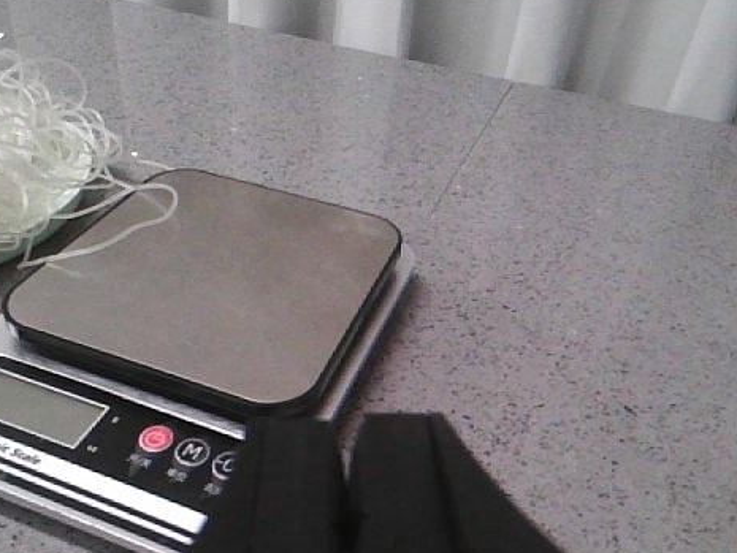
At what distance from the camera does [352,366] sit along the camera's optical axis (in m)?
0.320

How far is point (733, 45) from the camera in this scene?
60.2 cm

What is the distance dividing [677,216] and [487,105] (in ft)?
0.593

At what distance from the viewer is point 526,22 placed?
64.0cm

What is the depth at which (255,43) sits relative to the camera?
0.680 m

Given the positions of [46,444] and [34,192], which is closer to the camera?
[46,444]

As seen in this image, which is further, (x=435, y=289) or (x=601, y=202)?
(x=601, y=202)

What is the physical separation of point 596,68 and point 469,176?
232 mm

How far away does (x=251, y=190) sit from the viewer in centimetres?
39.6

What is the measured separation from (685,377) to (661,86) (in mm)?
352

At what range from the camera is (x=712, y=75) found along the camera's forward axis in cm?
61.6

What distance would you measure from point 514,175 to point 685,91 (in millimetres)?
205

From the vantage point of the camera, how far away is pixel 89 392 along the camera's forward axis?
292mm

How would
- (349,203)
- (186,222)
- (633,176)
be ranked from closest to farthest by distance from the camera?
(186,222), (349,203), (633,176)

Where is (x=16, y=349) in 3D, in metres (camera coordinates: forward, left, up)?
(0.305, 0.140, -0.029)

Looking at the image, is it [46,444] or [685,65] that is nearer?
[46,444]

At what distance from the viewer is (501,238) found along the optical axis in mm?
454

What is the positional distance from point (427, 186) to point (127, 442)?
0.278 m

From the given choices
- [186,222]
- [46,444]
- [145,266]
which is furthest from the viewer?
[186,222]

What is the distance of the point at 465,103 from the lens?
61.2 cm

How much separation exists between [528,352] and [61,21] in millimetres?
531

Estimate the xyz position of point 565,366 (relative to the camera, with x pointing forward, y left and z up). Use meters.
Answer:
(0.368, -0.091, -0.042)

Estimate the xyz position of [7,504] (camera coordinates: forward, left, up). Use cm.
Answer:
(27.4, 12.8, -8.1)
